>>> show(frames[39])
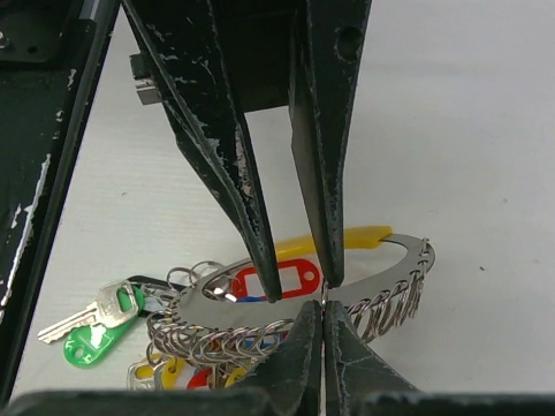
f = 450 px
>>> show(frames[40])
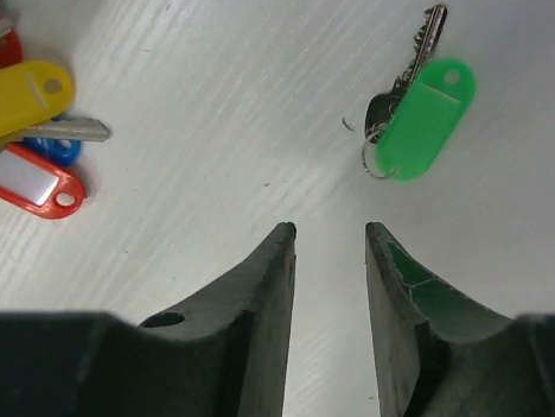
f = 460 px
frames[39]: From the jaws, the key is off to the left as seen in the photo.
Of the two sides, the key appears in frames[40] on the right.
